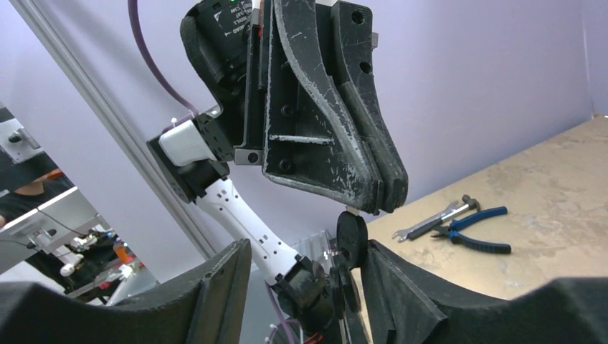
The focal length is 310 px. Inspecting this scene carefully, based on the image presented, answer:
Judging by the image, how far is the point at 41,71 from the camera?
0.643 meters

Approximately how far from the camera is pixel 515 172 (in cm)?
70.6

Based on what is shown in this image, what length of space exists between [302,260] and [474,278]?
0.294m

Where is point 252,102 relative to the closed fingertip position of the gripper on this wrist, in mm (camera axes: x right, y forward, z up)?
(-32, 35, 70)

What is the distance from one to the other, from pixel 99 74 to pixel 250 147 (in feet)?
2.188

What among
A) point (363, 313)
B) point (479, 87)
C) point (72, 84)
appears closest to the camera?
point (363, 313)

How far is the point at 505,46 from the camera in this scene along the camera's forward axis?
0.699 metres

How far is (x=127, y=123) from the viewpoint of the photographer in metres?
0.703

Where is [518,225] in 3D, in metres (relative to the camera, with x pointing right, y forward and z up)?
(0.389, 0.576, -0.092)

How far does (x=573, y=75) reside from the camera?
2.409ft

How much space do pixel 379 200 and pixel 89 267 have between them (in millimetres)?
1701

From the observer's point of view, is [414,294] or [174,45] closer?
[414,294]

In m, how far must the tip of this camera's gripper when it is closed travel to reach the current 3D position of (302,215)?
0.693

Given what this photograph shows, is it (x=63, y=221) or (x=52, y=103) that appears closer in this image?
(x=52, y=103)

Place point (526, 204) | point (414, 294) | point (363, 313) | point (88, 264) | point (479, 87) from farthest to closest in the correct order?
point (88, 264) → point (479, 87) → point (526, 204) → point (363, 313) → point (414, 294)

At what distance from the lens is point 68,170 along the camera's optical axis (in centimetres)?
73.1

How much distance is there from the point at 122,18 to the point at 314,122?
2.232 ft

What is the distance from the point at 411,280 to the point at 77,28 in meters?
0.812

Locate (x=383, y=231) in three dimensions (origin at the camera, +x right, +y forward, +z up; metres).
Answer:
(0.176, 0.746, -0.133)

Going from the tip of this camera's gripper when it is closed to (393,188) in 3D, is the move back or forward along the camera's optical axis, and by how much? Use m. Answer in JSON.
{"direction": "back", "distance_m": 0.035}

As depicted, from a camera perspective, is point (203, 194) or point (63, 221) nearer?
point (203, 194)

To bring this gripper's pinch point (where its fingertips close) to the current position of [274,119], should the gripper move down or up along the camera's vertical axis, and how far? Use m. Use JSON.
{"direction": "up", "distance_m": 0.057}

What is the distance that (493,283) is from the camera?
1.646 feet

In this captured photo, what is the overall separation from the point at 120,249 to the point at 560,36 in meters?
1.753

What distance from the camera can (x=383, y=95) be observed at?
2.361 ft

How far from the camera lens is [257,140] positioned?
188 mm

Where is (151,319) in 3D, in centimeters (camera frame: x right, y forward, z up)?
(-2.6, 5.1, -2.4)
